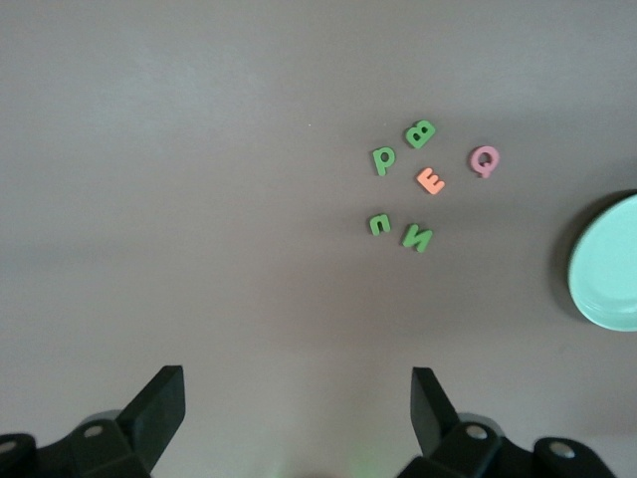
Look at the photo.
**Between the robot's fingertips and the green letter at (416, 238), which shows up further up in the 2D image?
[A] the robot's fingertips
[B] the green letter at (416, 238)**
[B] the green letter at (416, 238)

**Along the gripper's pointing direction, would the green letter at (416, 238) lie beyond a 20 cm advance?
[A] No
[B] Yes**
[B] Yes

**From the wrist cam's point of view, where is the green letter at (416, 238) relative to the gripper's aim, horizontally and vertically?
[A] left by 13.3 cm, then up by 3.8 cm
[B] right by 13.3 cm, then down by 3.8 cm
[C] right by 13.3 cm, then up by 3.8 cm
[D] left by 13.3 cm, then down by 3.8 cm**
[C] right by 13.3 cm, then up by 3.8 cm

